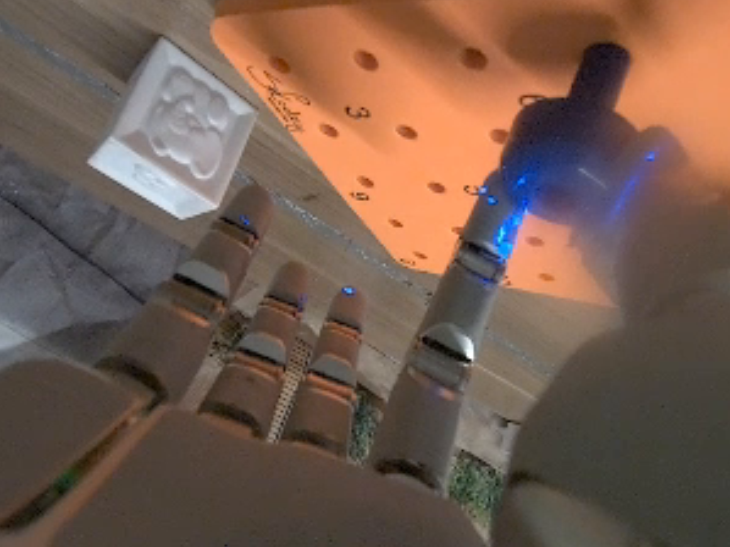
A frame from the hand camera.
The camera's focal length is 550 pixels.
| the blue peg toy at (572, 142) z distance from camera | 0.13m |
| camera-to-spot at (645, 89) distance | 0.15m |
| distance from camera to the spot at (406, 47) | 0.17m |
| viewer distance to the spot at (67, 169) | 0.49m |
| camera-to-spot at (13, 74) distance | 0.35m |
